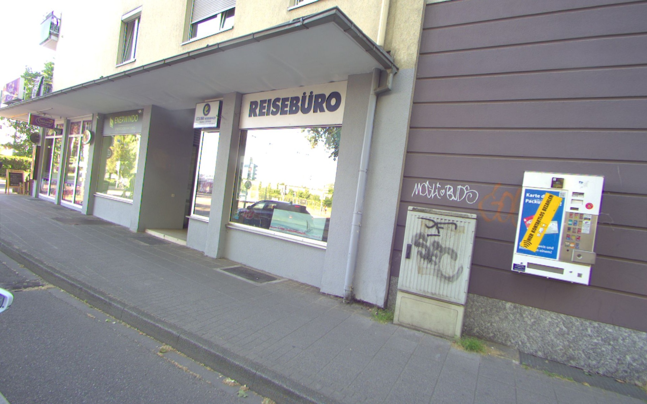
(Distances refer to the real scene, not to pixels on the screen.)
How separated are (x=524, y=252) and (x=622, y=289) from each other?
37.0 inches

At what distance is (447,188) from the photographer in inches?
162

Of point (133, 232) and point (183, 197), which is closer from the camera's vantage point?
point (133, 232)

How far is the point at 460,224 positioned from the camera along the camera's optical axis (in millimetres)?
3693

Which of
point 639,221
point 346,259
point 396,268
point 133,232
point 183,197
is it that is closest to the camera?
point 639,221

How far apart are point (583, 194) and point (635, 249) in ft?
2.38

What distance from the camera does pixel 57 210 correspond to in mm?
11108

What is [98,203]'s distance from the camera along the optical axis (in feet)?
34.6

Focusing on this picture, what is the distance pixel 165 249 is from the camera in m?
6.93

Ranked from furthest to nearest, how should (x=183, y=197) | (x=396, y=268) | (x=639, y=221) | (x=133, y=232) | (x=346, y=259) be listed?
(x=183, y=197)
(x=133, y=232)
(x=346, y=259)
(x=396, y=268)
(x=639, y=221)

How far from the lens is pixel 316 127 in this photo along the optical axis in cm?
545

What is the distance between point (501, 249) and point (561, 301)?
75 centimetres

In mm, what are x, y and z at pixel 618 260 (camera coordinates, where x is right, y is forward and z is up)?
(2932, 3323, -476)

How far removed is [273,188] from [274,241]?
176 inches

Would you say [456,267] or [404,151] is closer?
[456,267]

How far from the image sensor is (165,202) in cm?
897

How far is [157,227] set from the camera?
348 inches

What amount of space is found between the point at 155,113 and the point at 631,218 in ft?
30.7

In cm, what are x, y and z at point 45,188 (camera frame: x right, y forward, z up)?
(-1160, 1383, 89)

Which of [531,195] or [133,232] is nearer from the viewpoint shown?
[531,195]

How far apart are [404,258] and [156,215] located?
23.9ft

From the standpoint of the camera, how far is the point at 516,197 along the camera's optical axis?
3760 mm

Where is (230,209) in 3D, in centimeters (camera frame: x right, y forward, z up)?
(-186, 658, 3)
